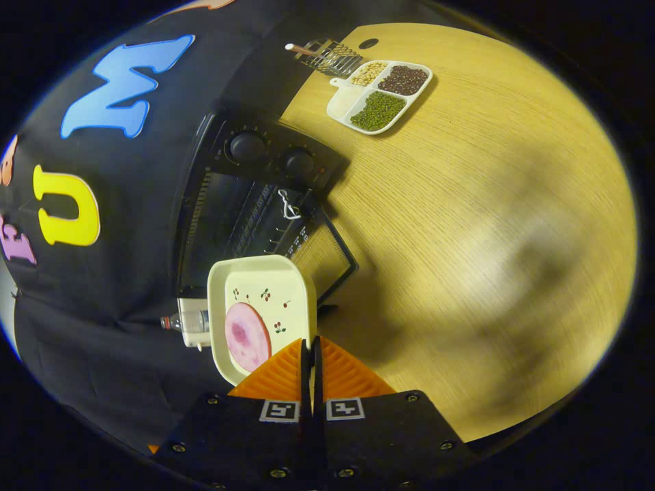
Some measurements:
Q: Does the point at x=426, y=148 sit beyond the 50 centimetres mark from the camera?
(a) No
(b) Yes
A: a
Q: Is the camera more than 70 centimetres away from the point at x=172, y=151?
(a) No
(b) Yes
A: a
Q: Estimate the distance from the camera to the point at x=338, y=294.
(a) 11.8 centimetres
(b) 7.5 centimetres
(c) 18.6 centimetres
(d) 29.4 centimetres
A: d
